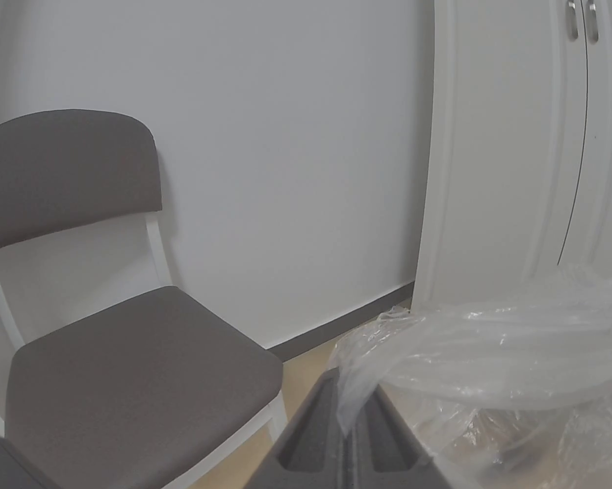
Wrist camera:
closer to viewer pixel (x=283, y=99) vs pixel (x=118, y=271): pixel (x=118, y=271)
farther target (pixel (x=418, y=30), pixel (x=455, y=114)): pixel (x=418, y=30)
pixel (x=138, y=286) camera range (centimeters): 55.1
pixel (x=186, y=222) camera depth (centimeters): 58.2
